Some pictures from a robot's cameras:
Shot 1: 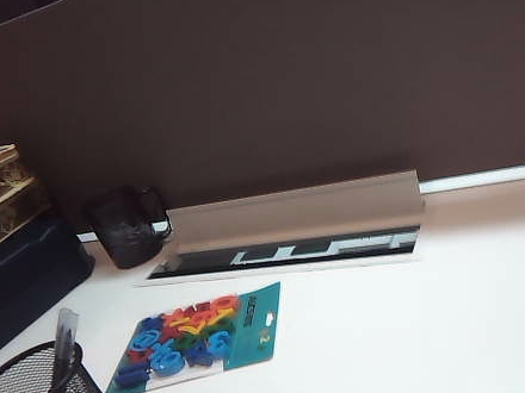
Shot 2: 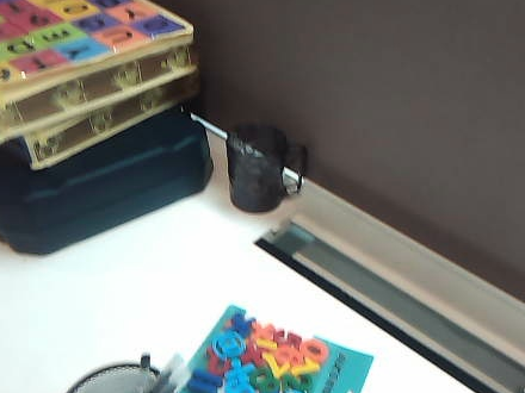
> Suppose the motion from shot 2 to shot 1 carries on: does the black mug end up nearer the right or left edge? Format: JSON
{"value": "left"}
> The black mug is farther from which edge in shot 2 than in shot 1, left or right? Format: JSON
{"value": "left"}
